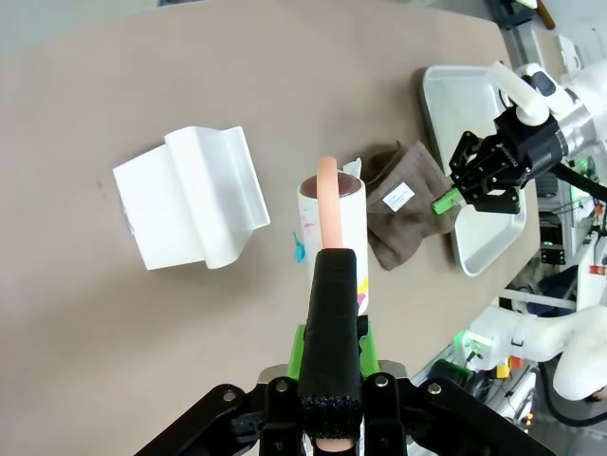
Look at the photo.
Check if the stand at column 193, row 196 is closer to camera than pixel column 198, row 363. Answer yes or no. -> yes
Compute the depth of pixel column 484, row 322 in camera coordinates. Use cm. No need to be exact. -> around 78 cm
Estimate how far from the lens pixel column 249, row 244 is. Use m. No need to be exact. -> around 0.37 m
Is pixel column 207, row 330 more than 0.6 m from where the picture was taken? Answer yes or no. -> no
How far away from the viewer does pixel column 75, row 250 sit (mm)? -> around 276 mm
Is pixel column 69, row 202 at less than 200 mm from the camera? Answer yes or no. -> no
